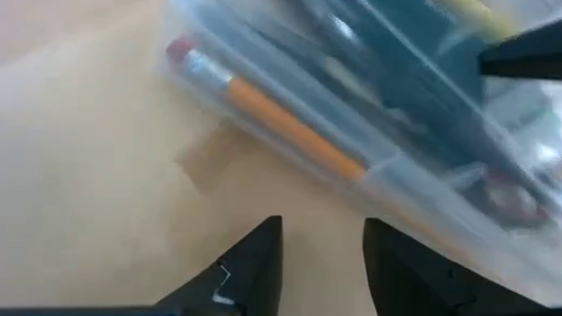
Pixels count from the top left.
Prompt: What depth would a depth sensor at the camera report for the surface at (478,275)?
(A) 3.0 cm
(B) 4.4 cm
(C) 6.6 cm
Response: C

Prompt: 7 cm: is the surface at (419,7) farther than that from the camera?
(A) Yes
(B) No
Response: A

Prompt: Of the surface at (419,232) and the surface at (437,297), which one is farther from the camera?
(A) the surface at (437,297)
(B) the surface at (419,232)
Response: B

